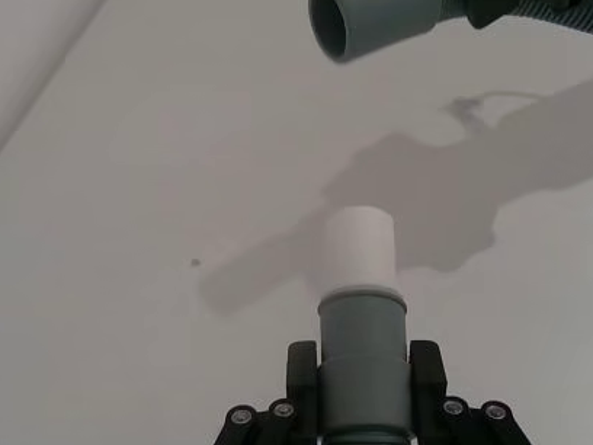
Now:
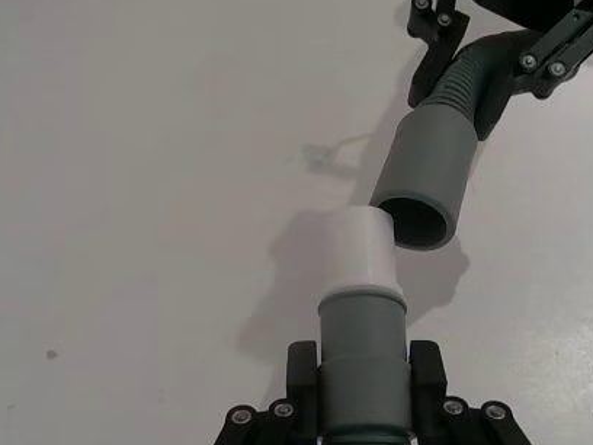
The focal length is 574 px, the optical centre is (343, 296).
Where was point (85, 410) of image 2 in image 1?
[229, 316]
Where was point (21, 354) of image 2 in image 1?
[180, 258]
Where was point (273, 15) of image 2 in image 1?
out of view
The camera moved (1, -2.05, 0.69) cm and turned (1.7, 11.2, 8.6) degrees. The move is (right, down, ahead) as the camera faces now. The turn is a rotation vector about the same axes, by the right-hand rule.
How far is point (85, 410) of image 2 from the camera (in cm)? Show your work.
Match in image 1: (229, 316)
Lens distortion: small
Without the rotation = (229, 316) rotated by (-1.7, -11.2, -8.6) degrees = (112, 361)
Parallax in y = 361 - 410 = -49 px
Pixels from centre = 361 - 296 = 65 px
Depth = (focal length · move down - pixels from centre · move ahead) / parallax = (574 · (-2.05) - 65 · 0.69) / (-49) = (-1176.7 - 44.85) / (-49) = -1221.55 / (-49) = 24.9 cm
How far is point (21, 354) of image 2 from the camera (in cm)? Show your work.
Match in image 1: (180, 258)
Lens distortion: small
Without the rotation = (180, 258) rotated by (-1.7, -11.2, -8.6) degrees = (48, 308)
Parallax in y = 308 - 354 = -46 px
Pixels from centre = 308 - 296 = 12 px
Depth = (focal length · move down - pixels from centre · move ahead) / parallax = (574 · (-2.05) - 12 · 0.69) / (-46) = (-1176.7 - 8.28) / (-46) = -1184.98 / (-46) = 25.8 cm
